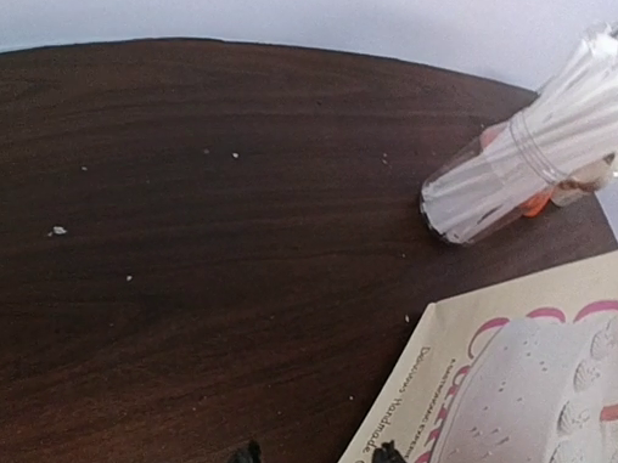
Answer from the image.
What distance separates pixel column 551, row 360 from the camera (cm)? 17.7 cm.
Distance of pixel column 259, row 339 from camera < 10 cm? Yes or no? No.
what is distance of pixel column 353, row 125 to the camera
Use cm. Somewhere near 37.1 cm.
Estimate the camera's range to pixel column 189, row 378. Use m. Somewhere near 0.218 m.
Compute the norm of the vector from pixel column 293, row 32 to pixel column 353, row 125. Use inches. Straight line: 5.0 in.
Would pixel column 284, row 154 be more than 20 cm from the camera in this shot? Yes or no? Yes.
